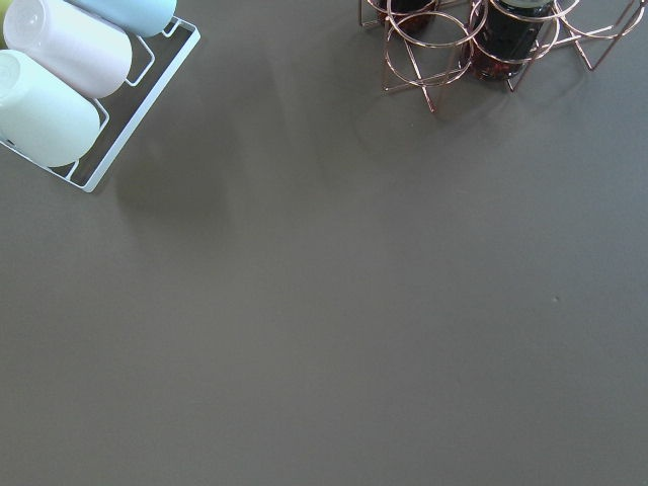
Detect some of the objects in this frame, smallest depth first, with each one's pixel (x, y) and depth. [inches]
1. white plastic cup: [47, 120], 15.4 in
2. white plastic cup: [92, 55], 16.4 in
3. dark glass spice jar: [503, 35], 17.2 in
4. white cup rack: [156, 60], 21.5 in

